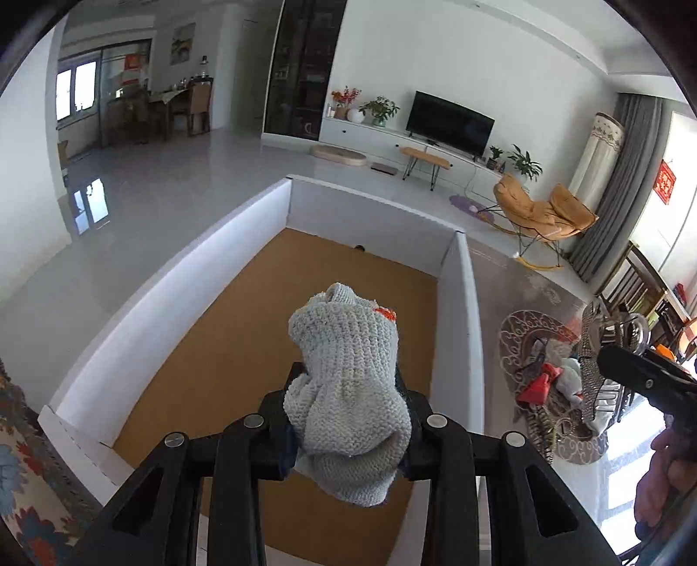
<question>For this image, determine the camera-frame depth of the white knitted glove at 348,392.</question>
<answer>Approx. 8.7 cm.</answer>
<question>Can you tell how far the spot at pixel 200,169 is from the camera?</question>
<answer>Approx. 199.2 cm.</answer>
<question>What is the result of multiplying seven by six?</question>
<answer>Forty-two</answer>
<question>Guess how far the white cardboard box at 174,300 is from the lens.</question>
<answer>Approx. 24.6 cm.</answer>
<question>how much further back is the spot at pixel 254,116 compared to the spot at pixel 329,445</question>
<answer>Approx. 331.1 cm.</answer>
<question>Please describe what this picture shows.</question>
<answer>A black gripper holds a bundled, light-coloured knitted item above an open box with white sides and a brown interior base, in a bright living room with a television, plants and a tan rocking chair.</answer>
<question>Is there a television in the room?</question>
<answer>Yes, there is a television in the room.</answer>
